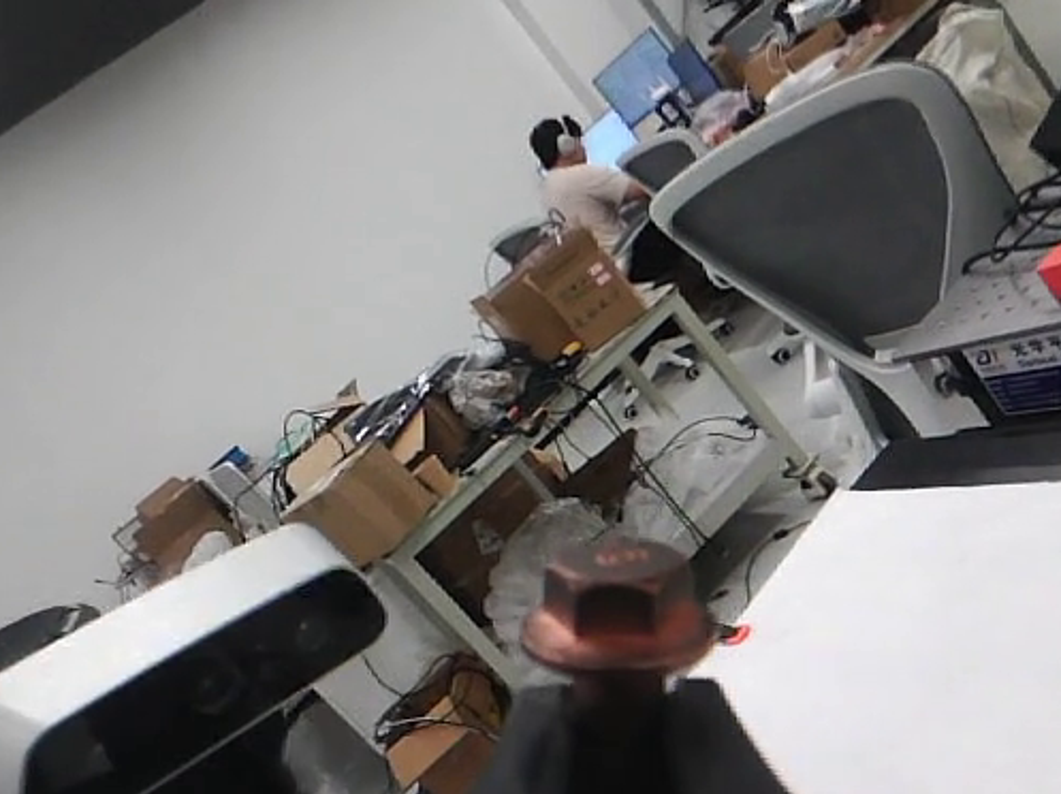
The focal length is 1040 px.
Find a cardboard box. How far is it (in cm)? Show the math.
Location: (370, 502)
Endpoints: (328, 476), (397, 545)
Span in the image = √((397 - 328)² + (545 - 476)²) = 98 px
True span ≈ 23.4 cm
Depth = focal length · true span / span in the image = 1040 · 23.4 / 98 = 248.3 cm
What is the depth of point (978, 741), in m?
0.550
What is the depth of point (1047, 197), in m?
0.931
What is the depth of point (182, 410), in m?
3.822
